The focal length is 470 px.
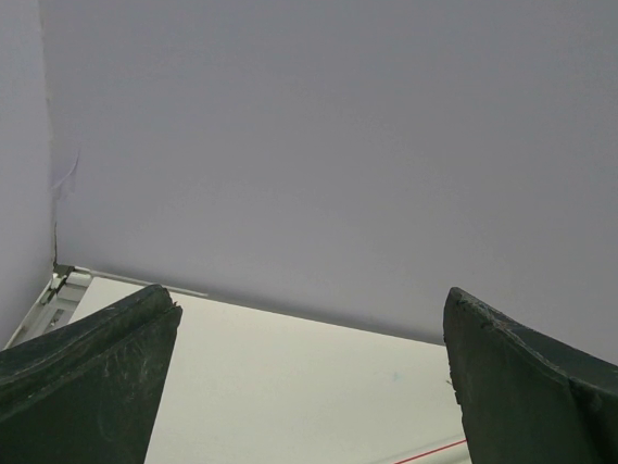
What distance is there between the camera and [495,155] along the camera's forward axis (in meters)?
0.545

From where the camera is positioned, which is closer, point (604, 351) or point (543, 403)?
point (543, 403)

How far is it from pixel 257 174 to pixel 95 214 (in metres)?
0.223

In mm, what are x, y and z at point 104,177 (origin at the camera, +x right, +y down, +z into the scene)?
(-248, -66, 579)

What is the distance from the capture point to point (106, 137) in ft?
1.798

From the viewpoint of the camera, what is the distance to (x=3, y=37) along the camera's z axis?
42.2 cm

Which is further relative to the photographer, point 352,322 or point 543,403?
point 352,322

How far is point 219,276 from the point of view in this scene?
668mm

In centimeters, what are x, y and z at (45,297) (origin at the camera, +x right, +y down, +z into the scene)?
(-34.5, 8.6, 62.1)

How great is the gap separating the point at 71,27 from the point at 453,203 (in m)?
0.464

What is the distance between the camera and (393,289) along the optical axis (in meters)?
0.675

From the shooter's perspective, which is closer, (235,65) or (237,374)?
(235,65)

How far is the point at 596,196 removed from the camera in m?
0.572

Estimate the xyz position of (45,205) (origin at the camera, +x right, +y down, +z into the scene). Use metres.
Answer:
(-0.324, -0.032, 0.586)

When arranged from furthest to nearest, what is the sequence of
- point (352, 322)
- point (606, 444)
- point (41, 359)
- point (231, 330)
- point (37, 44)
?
point (352, 322), point (231, 330), point (37, 44), point (41, 359), point (606, 444)

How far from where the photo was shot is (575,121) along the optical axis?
0.517 metres

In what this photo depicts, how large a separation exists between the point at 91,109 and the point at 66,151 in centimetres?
6.9

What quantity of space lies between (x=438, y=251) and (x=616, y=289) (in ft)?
0.912

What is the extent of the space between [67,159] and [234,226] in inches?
8.31

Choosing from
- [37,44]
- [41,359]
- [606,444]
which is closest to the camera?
[606,444]

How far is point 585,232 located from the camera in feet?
1.985

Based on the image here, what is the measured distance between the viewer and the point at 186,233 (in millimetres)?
626

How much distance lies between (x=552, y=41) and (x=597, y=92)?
83 millimetres
